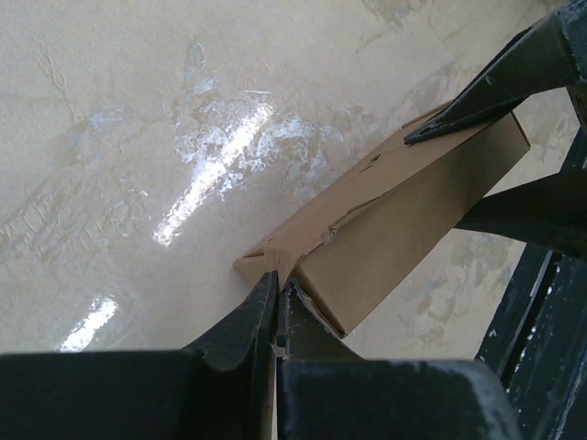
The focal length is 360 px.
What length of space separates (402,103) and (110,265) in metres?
0.265

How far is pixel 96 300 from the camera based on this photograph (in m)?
0.226

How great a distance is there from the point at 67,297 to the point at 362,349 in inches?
8.19

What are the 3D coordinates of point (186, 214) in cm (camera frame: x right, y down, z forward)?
(-7.9, -0.6, 24.9)

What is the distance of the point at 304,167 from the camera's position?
0.917 ft

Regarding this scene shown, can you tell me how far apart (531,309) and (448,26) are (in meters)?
0.280

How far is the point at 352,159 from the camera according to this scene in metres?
0.293

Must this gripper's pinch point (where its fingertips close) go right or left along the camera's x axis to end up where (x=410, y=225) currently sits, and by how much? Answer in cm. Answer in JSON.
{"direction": "right", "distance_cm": 6.5}

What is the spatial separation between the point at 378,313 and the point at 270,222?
0.368 ft

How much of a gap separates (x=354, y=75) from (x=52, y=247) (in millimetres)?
259

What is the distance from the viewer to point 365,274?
0.567 feet

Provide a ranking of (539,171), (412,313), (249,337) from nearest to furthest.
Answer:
(249,337) < (412,313) < (539,171)

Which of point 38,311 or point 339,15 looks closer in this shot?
point 38,311

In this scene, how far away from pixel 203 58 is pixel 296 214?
0.448ft

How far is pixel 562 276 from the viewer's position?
0.342 metres

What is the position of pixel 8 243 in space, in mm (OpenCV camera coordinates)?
(-177, 12, 216)

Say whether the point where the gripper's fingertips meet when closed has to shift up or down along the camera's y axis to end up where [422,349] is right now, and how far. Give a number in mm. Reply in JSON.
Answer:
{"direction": "down", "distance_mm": 79}

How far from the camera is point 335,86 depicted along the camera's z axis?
0.296 m

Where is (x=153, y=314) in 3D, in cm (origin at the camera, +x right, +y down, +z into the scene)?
(-9.6, 6.1, 23.5)

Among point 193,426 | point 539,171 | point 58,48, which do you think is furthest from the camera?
point 539,171

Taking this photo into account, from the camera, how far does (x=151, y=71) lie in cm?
25.3

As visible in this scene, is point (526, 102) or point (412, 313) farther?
point (526, 102)

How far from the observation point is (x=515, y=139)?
0.730 feet

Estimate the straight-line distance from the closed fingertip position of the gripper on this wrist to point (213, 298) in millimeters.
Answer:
115

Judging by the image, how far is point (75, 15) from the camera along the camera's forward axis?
243mm

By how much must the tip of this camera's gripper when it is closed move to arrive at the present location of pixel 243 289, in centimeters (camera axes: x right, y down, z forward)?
(-3.2, 2.3, 10.6)

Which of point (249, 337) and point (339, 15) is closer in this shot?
point (249, 337)
